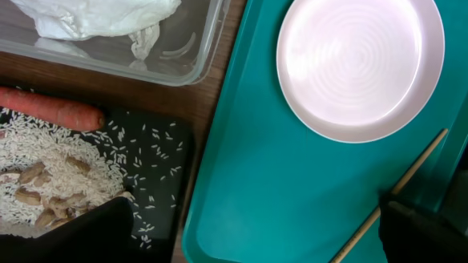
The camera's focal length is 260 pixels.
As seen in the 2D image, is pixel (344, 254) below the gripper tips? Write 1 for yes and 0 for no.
1
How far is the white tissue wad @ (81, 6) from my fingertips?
23.1 centimeters
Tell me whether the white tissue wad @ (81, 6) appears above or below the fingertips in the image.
Above
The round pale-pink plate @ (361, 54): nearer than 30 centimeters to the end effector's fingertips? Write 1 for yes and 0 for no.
1
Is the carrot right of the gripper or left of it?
Left
